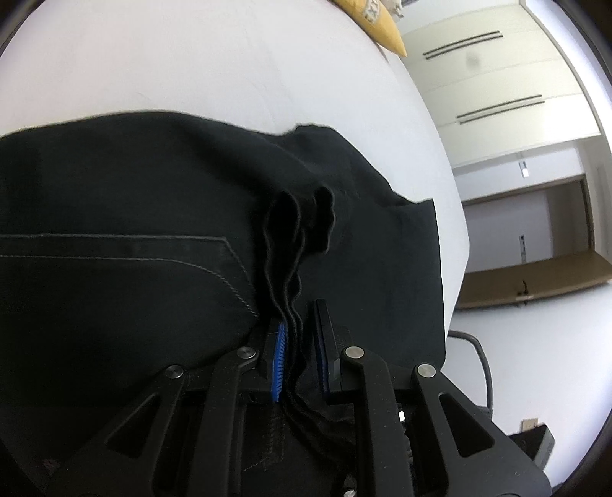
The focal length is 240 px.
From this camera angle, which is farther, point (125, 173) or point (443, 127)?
point (443, 127)

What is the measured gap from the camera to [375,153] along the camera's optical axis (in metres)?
0.332

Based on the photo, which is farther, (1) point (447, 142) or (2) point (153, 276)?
(1) point (447, 142)

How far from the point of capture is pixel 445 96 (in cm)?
196.2

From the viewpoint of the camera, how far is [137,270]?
82 millimetres

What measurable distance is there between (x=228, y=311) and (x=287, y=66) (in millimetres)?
268

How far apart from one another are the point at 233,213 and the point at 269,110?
4.83 inches

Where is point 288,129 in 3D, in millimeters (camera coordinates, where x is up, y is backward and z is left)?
(110, -198, 11)

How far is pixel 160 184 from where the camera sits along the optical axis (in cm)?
9.7

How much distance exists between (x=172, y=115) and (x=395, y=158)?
406 mm

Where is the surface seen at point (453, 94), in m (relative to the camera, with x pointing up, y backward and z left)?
(1.831, -1.889, -1.801)

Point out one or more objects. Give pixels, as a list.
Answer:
- white bed (191, 57)

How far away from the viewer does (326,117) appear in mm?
248

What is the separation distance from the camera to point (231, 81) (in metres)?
0.157

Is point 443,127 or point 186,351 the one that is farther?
point 443,127

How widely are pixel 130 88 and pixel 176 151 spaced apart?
7.3 centimetres

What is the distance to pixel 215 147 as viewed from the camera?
11.1 cm

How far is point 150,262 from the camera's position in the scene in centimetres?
8.7
